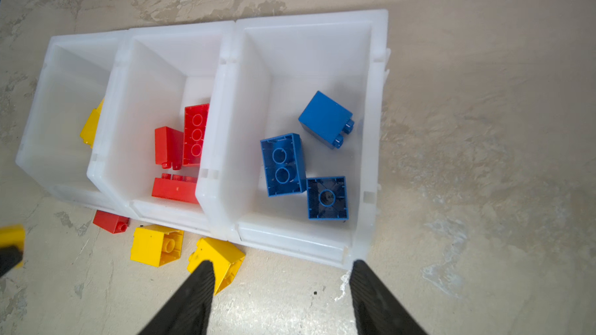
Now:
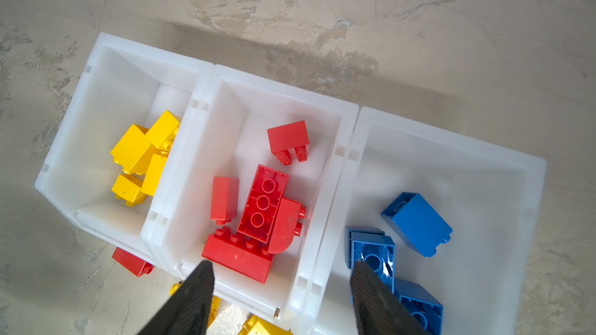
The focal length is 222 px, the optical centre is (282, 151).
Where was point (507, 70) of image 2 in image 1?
out of view
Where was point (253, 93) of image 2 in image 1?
[163, 45]
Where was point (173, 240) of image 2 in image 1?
[116, 177]
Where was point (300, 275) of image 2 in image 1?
[202, 167]
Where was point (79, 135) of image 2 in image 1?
[46, 119]
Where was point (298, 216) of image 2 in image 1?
hidden
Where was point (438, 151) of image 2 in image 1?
[311, 41]
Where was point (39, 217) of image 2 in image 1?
[42, 210]
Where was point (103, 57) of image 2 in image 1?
[55, 54]
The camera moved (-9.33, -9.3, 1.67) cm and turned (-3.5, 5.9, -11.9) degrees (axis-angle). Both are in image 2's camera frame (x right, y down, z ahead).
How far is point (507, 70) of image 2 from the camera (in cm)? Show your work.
Same point in image 1: out of view, so can't triangulate
Estimated depth: about 22.8 cm
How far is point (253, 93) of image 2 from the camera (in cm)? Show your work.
Same point in image 1: (163, 45)
Lens distortion: small, but non-square pixels can throw off triangulation
Estimated depth: about 19.0 cm
